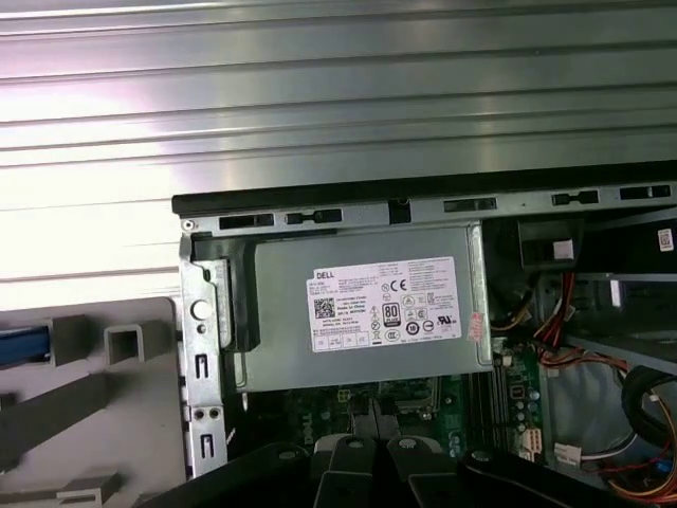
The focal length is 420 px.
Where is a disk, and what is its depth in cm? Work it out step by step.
Position in the image: (21, 345)
Edges: (22, 329), (26, 362)
Apparent size = √((26 − 22)² + (362 − 329)²) = 33 px
Actual size ≈ 2.4 cm
Distance = focal length × actual size ÷ apparent size = 420 × 2.4 ÷ 33 = 30.5 cm
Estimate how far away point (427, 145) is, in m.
0.381
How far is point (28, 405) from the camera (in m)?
0.269
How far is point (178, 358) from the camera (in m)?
0.368
